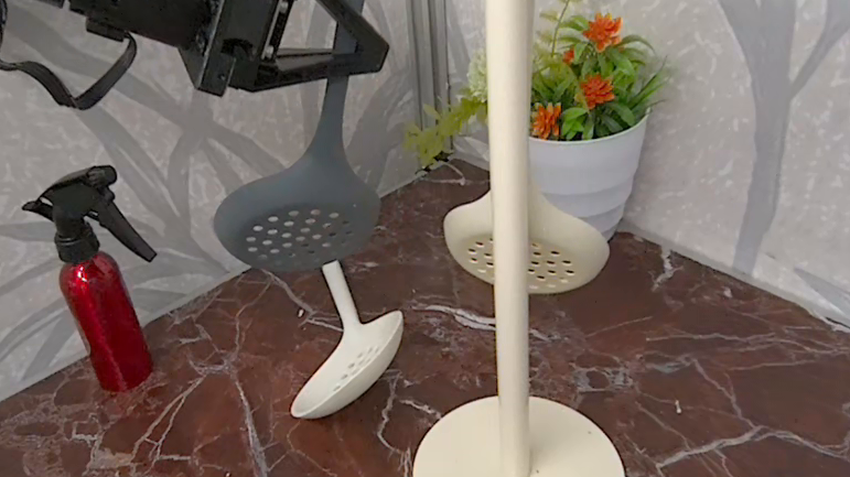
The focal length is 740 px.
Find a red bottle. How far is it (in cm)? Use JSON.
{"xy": [75, 201], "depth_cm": 54.3}
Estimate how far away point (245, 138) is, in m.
0.790
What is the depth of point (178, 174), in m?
0.757
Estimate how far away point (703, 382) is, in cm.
55.1
